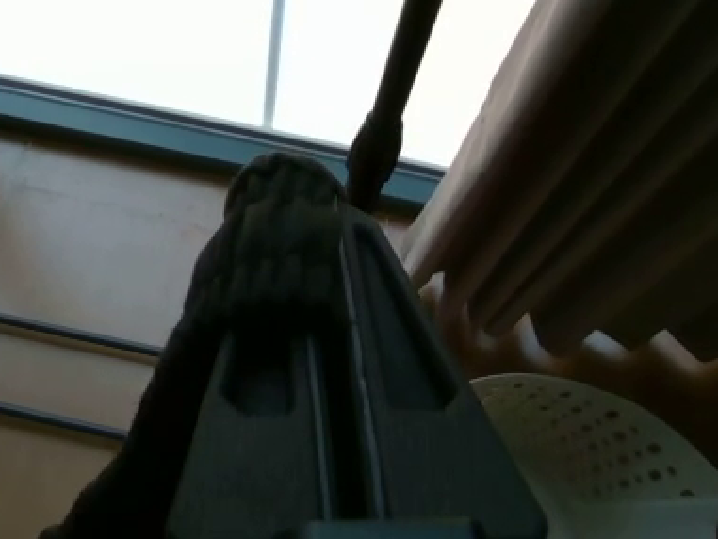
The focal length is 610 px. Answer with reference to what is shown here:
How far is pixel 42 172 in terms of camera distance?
4.143ft

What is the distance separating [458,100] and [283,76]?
0.394 metres

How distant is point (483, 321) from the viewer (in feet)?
4.015

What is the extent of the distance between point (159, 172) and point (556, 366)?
3.058 feet

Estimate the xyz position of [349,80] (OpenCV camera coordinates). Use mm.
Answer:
(-23, -425, 1366)

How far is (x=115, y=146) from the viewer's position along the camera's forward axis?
1303 mm

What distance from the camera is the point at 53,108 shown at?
1.296 metres

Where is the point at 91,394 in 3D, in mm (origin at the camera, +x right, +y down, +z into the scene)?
(-494, 233, 1077)

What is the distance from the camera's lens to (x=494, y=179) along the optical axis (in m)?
0.865

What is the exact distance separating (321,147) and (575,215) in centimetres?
68.3

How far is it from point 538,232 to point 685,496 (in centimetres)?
42.5

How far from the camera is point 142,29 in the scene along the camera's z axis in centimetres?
127.5

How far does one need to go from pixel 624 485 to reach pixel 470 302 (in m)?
0.389

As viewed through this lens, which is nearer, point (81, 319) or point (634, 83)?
point (634, 83)

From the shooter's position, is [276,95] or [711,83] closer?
[711,83]

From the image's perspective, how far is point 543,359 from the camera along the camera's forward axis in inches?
50.86

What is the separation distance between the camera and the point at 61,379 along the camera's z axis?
107.5 cm

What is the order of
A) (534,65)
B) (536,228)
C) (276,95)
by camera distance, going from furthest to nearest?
(276,95)
(536,228)
(534,65)

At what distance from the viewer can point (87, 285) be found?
116.8cm

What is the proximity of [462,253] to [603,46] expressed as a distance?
0.440 meters

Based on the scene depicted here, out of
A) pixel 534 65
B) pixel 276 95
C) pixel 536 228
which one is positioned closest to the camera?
pixel 534 65

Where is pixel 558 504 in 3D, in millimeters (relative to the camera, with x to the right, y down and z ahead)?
(341, 407, 1129)

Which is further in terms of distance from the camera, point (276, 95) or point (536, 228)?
point (276, 95)
